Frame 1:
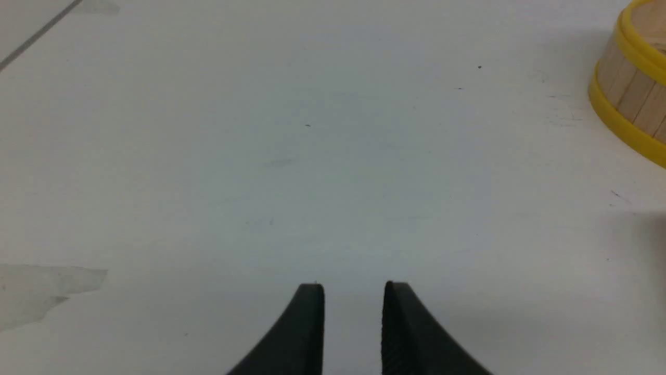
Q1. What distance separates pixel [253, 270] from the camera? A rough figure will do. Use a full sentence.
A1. From where the picture was taken, pixel [253, 270] is about 0.26 meters away.

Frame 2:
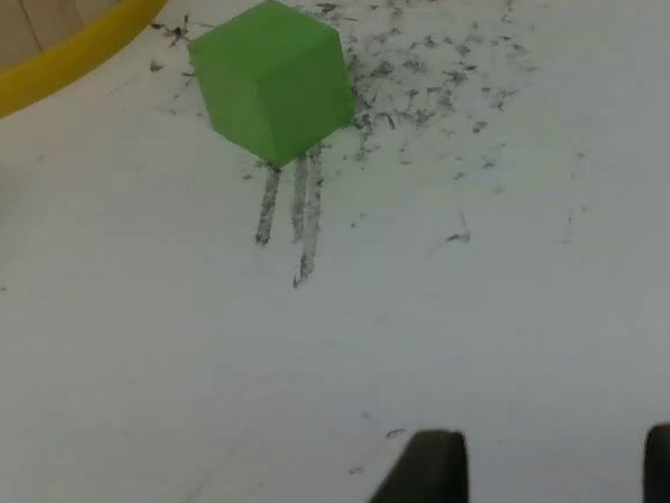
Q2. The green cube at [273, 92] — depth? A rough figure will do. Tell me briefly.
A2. The depth of the green cube at [273, 92] is 0.32 meters.

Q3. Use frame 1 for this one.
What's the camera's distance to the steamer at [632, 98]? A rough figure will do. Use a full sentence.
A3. The camera sees the steamer at [632, 98] at a depth of 0.34 meters.

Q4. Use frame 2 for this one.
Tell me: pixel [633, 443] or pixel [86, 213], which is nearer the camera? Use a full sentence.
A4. The nearer to the camera, of pixel [633, 443] and pixel [86, 213], is pixel [633, 443].

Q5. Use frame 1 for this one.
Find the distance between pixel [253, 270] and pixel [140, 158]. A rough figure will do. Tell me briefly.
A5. The distance from pixel [253, 270] to pixel [140, 158] is 0.13 meters.

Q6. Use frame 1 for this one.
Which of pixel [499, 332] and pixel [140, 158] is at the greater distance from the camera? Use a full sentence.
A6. Of pixel [499, 332] and pixel [140, 158], the one sitting further away is pixel [140, 158].

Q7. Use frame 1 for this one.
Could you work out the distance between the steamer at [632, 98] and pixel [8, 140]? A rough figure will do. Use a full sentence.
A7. As the crow flies, the steamer at [632, 98] to pixel [8, 140] is 0.45 meters.

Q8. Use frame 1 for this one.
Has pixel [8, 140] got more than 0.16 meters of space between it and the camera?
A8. yes

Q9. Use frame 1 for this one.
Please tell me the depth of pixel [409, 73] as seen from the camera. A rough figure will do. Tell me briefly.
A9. The z-distance from the camera to pixel [409, 73] is 0.42 meters.

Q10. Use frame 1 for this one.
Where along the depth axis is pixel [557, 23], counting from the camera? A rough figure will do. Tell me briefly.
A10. The scene depth at pixel [557, 23] is 0.51 meters.

